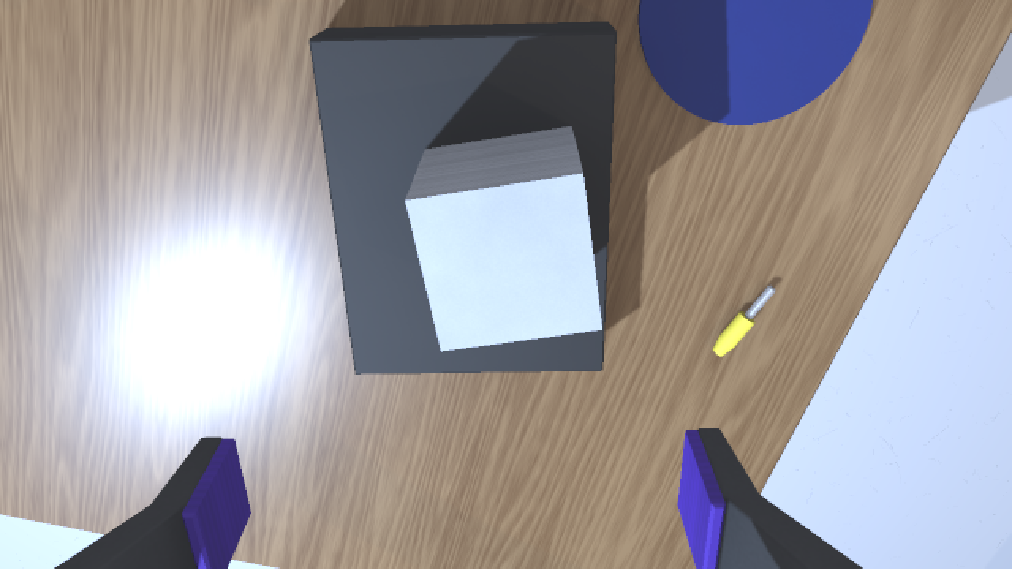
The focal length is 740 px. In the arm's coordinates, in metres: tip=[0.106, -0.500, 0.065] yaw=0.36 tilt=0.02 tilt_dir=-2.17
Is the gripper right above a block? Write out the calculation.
Block: at (505, 239)
Going straight down, the gripper lands at: (485, 230)
Offset right in the picture ≈ 0.006 m
Offset up in the picture ≈ -0.003 m
Picture right, in the arm's axes = (cos(yaw), sin(yaw)) = (cos(0.36), sin(0.36)) = (0.936, 0.352)
Picture up, in the arm's axes = (-sin(yaw), cos(yaw)) = (-0.352, 0.936)
Move = offset right × picture right + offset up × picture up = 0.006 × (0.936, 0.352) + (-0.003) × (-0.352, 0.936) = (0.007, -0.001) m
Target = tip + move = (0.106, -0.500) + (0.007, -0.001) = (0.113, -0.501) m
Distance to move = √(0.007² + (-0.001)²) = 0.007 m
Lined up (within 0.02 m)? 0.007 < 0.02, so yes
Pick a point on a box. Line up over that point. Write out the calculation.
Box: at (443, 105)
Going straight down, the gripper lands at: (485, 230)
Offset right in the picture ≈ -0.016 m
Offset up in the picture ≈ 0.028 m
Picture right, in the arm's axes = (cos(yaw), sin(yaw)) = (cos(0.36), sin(0.36)) = (0.936, 0.352)
Picture up, in the arm's axes = (-sin(yaw), cos(yaw)) = (-0.352, 0.936)
Move = offset right × picture right + offset up × picture up = -0.016 × (0.936, 0.352) + 0.028 × (-0.352, 0.936) = (-0.025, 0.021) m
Target = tip + move = (0.106, -0.500) + (-0.025, 0.021) = (0.081, -0.479) m
Distance to move = √((-0.025)² + 0.021²) = 0.033 m
Lined up before moving (within 0.02 m)? 0.033 ≥ 0.02, so no
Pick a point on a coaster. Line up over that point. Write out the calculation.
Coaster: at (748, 52)
Going straight down, the gripper lands at: (485, 230)
Offset right in the picture ≈ 0.102 m
Offset up in the picture ≈ 0.040 m
Picture right, in the arm's axes = (cos(yaw), sin(yaw)) = (cos(0.36), sin(0.36)) = (0.936, 0.352)
Picture up, in the arm's axes = (-sin(yaw), cos(yaw)) = (-0.352, 0.936)
Move = offset right × picture right + offset up × picture up = 0.102 × (0.936, 0.352) + 0.040 × (-0.352, 0.936) = (0.081, 0.073) m
Target = tip + move = (0.106, -0.500) + (0.081, 0.073) = (0.187, -0.427) m
Distance to move = √(0.081² + 0.073²) = 0.109 m
Lined up before moving (within 0.02 m)? 0.109 ≥ 0.02, so no
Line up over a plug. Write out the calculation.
Plug: at (740, 324)
Going straight down, the gripper lands at: (485, 230)
Offset right in the picture ≈ 0.111 m
Offset up in the picture ≈ -0.081 m
Picture right, in the arm's axes = (cos(yaw), sin(yaw)) = (cos(0.36), sin(0.36)) = (0.936, 0.352)
Picture up, in the arm's axes = (-sin(yaw), cos(yaw)) = (-0.352, 0.936)
Move = offset right × picture right + offset up × picture up = 0.111 × (0.936, 0.352) + (-0.081) × (-0.352, 0.936) = (0.132, -0.037) m
Target = tip + move = (0.106, -0.500) + (0.132, -0.037) = (0.238, -0.537) m
Distance to move = √(0.132² + (-0.037)²) = 0.137 m
Lined up before moving (within 0.02 m)? 0.137 ≥ 0.02, so no
